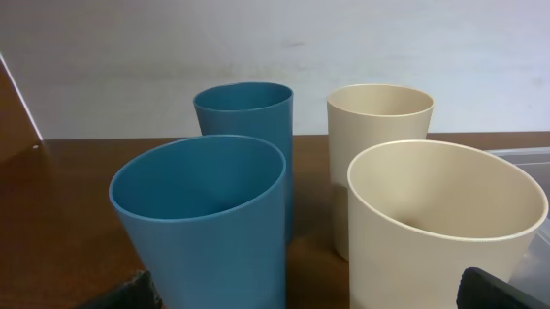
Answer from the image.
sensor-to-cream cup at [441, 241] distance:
11 centimeters.
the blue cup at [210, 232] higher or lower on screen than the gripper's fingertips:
Higher.
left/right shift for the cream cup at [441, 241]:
5 centimeters to the right.
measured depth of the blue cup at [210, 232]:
13 centimeters.
